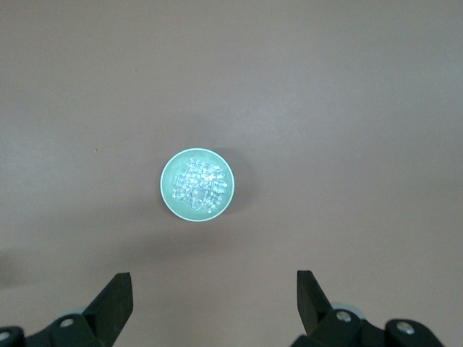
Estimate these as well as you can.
Question: narrower than 70 millimetres, the pale green bowl?
Options: No | Yes
Answer: No

Question: So how far away from us is the pale green bowl in this picture?
Options: 752 millimetres | 1083 millimetres | 523 millimetres | 1558 millimetres
Answer: 523 millimetres

